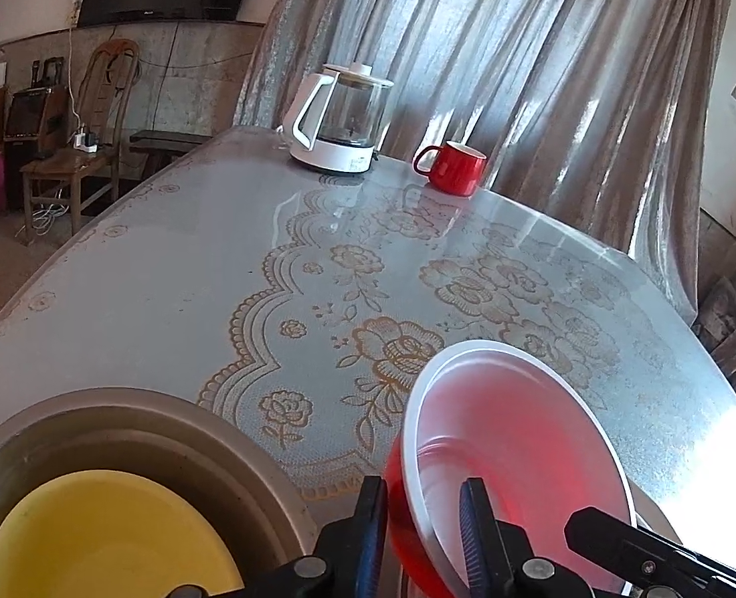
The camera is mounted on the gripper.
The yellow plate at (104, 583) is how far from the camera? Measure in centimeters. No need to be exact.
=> 12cm from the camera.
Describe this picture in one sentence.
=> Black gripper fingers reach toward a red bowl with a pale inside on a flower-patterned table, with a yellow item in a brownish basin nearby and a glass kettle and mug near the curtains.
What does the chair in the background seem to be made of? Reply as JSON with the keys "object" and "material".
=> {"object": "chair", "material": "wood"}
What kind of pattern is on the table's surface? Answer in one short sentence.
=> It has a gold-coloured floral pattern with a scalloped border.
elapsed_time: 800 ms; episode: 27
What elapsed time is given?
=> 800 ms
